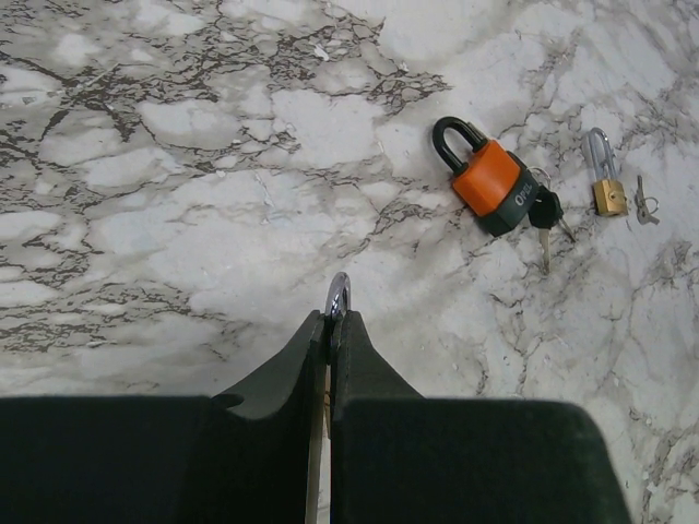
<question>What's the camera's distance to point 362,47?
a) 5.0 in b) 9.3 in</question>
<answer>b) 9.3 in</answer>
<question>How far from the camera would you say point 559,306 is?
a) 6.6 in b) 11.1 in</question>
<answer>b) 11.1 in</answer>
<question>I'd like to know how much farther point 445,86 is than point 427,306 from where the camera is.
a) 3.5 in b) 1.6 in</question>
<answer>b) 1.6 in</answer>
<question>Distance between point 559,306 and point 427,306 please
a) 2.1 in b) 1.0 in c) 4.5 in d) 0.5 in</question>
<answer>c) 4.5 in</answer>
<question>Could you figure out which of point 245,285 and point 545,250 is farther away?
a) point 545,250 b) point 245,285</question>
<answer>a) point 545,250</answer>
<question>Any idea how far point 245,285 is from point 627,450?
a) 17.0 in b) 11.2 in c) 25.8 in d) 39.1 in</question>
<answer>b) 11.2 in</answer>
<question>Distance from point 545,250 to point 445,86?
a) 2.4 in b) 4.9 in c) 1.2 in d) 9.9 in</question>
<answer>b) 4.9 in</answer>
